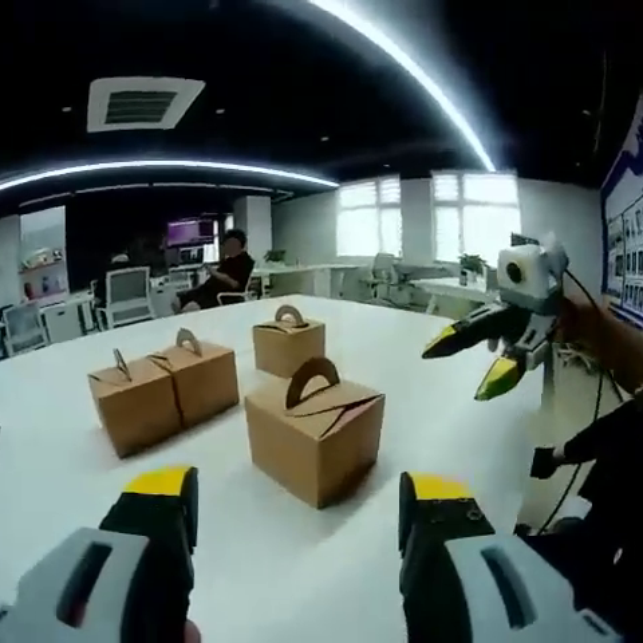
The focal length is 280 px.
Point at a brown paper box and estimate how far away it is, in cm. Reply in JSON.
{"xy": [314, 434], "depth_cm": 20.1}
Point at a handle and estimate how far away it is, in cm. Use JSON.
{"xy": [316, 367], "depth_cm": 25.1}
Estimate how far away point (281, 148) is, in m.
3.485
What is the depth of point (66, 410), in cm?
36.4
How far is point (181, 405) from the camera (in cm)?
33.4
